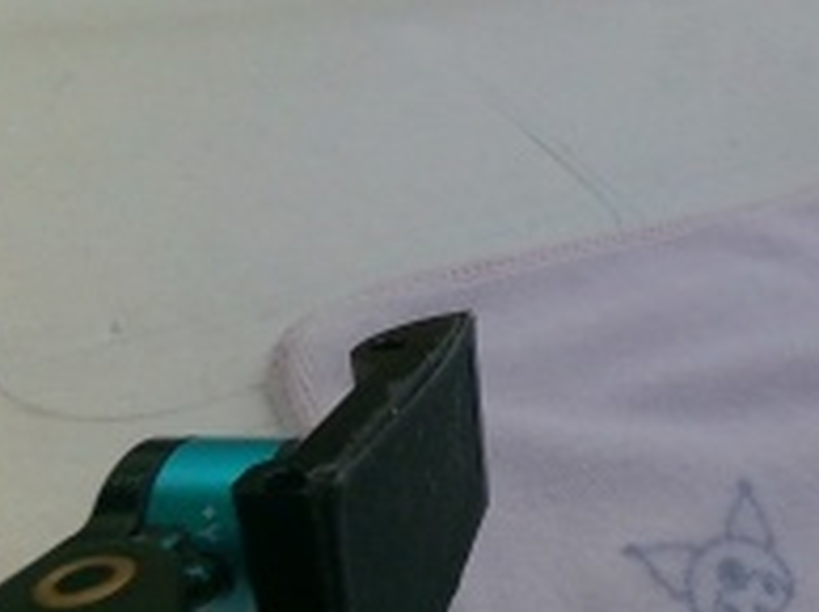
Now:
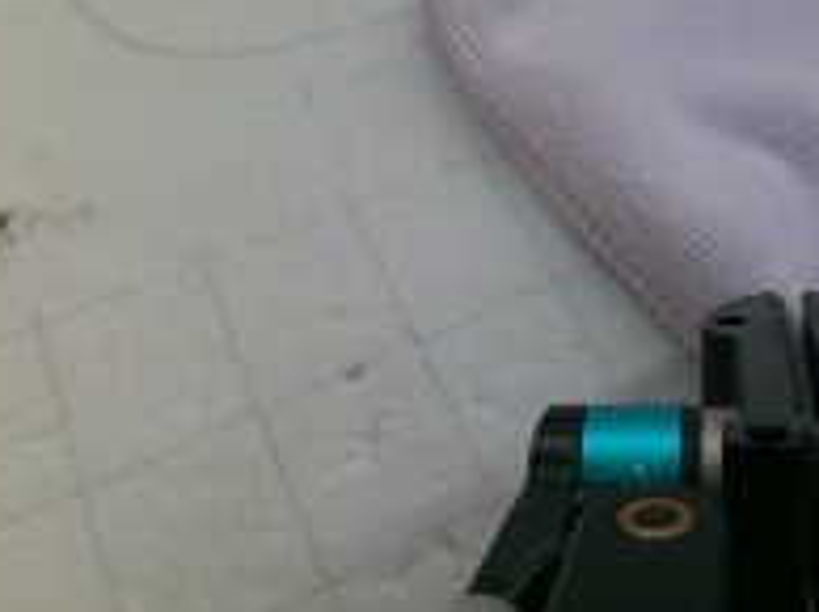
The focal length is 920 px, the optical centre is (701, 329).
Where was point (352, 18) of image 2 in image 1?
[234, 386]
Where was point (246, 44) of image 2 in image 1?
[142, 409]
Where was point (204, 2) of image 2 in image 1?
[105, 376]
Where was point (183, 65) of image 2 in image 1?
[84, 429]
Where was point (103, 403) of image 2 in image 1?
out of view
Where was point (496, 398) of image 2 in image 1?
out of view
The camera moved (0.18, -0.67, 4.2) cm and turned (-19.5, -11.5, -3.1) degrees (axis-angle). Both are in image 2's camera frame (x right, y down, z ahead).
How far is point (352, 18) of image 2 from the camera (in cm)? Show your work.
In image 1: (234, 386)
Lens distortion: small
With the camera's turn undone = (234, 386) rotated by (19.5, 11.5, 3.1) degrees = (441, 53)
Parallax in x = 441 - 352 = 89 px
Pixels from centre = 441 - 701 = -260 px
Depth = (focal length * move right - pixels from centre * move ahead) / parallax = (920 * 0.18 - (-260) * 4.2) / 89 = (165.6 - (-1092)) / 89 = 1257.6 / 89 = 14.1 cm
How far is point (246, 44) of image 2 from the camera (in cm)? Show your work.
In image 1: (142, 409)
Lens distortion: small
With the camera's turn undone = (142, 409) rotated by (19.5, 11.5, 3.1) degrees = (363, 73)
Parallax in x = 363 - 246 = 117 px
Pixels from centre = 363 - 701 = -338 px
Depth = (focal length * move right - pixels from centre * move ahead) / parallax = (920 * 0.18 - (-338) * 4.2) / 117 = (165.6 - (-1419.6)) / 117 = 1585.2 / 117 = 13.5 cm
